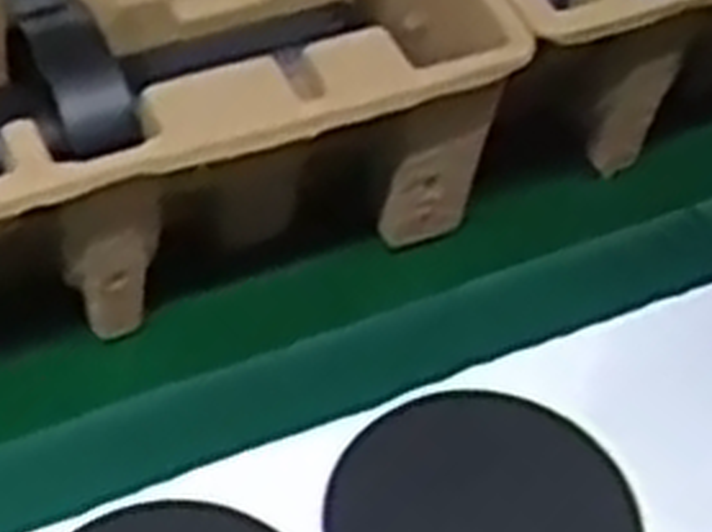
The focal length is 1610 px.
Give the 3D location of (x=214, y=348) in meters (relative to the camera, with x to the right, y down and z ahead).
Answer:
(-0.058, 0.034, 0.662)

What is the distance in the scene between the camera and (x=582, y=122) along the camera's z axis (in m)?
0.659

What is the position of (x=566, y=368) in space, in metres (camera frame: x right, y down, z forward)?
(0.068, 0.033, 0.521)

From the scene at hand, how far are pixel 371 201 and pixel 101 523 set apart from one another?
21.2 centimetres

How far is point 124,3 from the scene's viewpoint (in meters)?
0.603

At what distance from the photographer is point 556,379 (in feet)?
1.700

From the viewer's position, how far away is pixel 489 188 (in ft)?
2.192

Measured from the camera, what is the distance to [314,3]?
629mm

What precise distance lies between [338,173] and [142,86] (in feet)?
0.341

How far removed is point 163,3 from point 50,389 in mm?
157

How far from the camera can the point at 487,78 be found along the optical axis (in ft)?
1.877

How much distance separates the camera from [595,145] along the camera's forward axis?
669 millimetres

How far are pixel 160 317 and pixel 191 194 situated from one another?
0.073 meters

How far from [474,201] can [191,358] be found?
133 millimetres

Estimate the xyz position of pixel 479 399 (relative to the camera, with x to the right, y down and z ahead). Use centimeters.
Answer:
(3.9, 4.2, 50.8)

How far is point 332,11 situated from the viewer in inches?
24.72

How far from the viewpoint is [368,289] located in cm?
66.9
